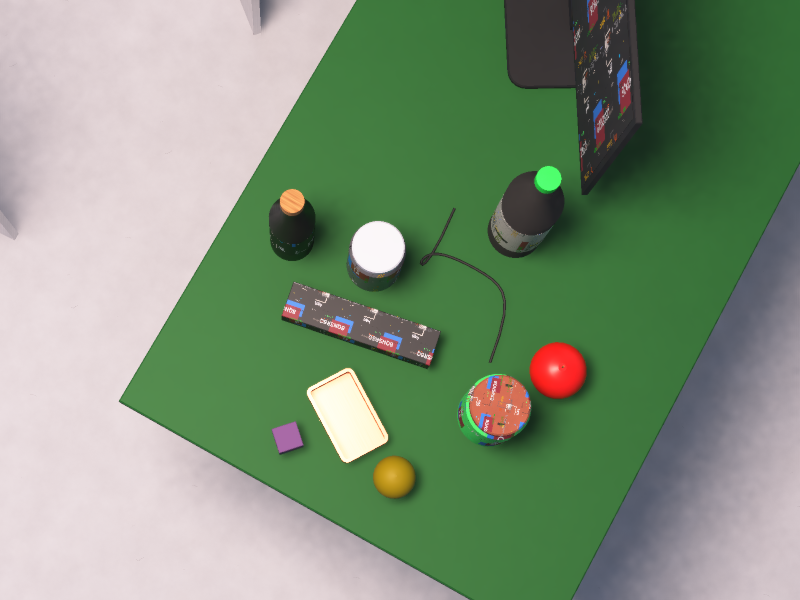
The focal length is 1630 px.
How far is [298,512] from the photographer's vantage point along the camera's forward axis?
2.82m

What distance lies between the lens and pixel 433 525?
2168 mm

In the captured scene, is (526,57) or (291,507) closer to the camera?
(526,57)

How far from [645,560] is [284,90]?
1.06 m

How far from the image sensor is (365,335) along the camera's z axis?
7.107ft

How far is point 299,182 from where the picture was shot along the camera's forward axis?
7.333ft

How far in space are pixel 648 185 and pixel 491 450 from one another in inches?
17.03

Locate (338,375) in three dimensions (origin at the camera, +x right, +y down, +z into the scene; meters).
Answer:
(-0.082, 0.101, 2.173)

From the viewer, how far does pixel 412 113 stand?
7.422ft

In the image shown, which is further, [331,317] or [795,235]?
[795,235]

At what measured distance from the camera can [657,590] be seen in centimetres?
283.8

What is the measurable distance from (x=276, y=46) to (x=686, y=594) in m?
1.22

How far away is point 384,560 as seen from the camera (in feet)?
9.24

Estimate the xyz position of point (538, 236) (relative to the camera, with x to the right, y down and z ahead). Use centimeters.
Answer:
(17.9, -8.2, 210.5)

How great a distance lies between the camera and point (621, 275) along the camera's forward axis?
7.359 feet

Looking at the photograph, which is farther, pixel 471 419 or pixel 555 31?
pixel 555 31

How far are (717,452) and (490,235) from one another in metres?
0.88
